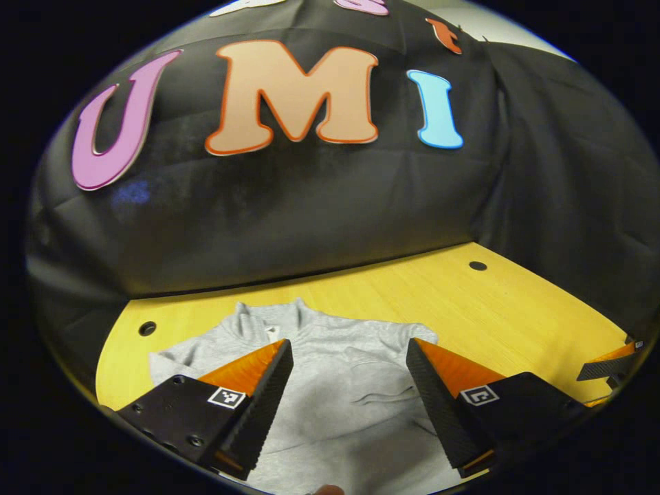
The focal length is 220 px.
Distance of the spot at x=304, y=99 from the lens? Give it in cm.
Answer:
About 31.9 cm.
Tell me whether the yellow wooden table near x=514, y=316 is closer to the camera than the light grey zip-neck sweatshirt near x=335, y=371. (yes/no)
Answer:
No.
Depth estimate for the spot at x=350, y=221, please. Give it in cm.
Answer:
About 46.9 cm.
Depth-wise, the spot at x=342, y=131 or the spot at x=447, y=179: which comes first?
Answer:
The spot at x=342, y=131.
